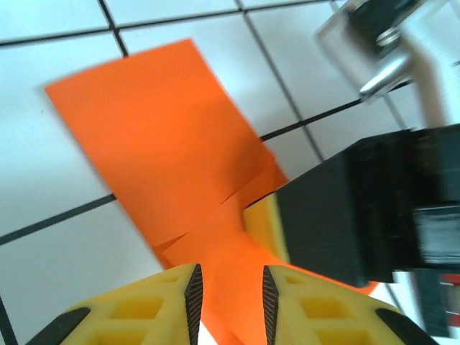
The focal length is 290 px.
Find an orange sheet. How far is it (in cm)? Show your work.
Position in the image: (159, 127)
Opposite edges: (138, 227), (261, 142)
Span in the image = sqrt((261 - 138)**2 + (227 - 142)**2) = 150 px
Actual span ~ 9.5 cm
Distance from the camera = focal length * actual span / span in the image = 290 * 9.5 / 150 = 18.4 cm
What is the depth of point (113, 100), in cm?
16.5
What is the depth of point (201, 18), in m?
0.20
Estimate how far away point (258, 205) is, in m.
0.15
